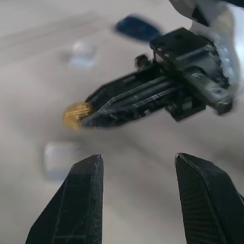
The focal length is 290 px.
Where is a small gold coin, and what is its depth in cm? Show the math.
Position in the image: (72, 115)
Edge pixels: (68, 127), (84, 102)
Span in pixels = √((84 − 68)² + (127 − 102)²) = 30 px
Real span ≈ 2.2 cm
Depth = focal length × real span ÷ span in pixels = 290 × 2.2 ÷ 30 = 21.3 cm
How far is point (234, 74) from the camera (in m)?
0.199
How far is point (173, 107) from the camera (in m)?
0.211
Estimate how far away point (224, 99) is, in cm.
17.5
